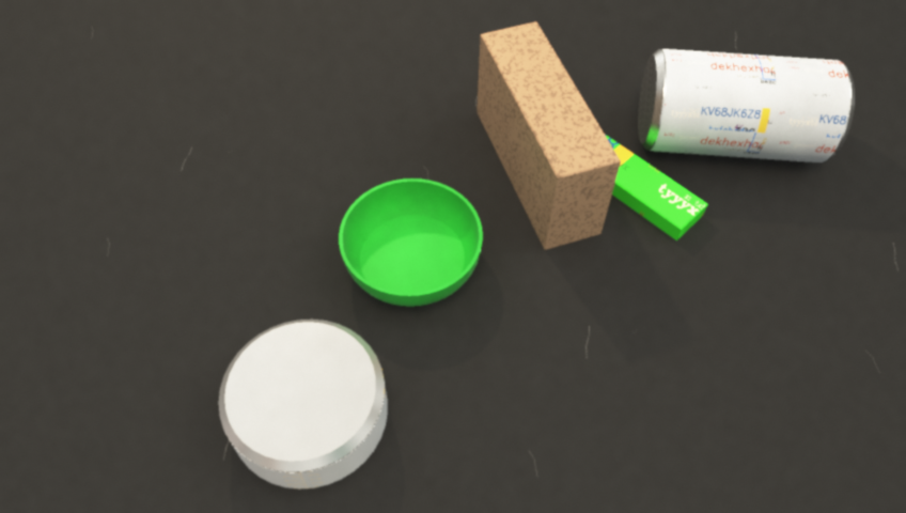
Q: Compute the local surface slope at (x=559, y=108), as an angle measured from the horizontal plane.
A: 0 deg
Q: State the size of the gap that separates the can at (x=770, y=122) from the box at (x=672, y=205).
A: 0.8 centimeters
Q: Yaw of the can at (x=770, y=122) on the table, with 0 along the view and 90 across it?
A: 85 deg
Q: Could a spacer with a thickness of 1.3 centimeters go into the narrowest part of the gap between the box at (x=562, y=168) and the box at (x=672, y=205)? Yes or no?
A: no
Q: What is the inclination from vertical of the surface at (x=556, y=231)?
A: 0 deg
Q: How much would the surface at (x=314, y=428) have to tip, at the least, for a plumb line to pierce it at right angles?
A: 0 deg
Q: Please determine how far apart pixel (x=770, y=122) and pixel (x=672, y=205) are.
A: 7.8 centimeters
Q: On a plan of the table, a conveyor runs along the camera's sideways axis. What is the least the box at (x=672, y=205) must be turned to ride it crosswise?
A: 45 deg
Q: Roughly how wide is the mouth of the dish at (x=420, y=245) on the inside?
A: 8.1 centimeters
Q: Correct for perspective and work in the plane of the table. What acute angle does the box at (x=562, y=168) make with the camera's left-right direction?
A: 71 deg
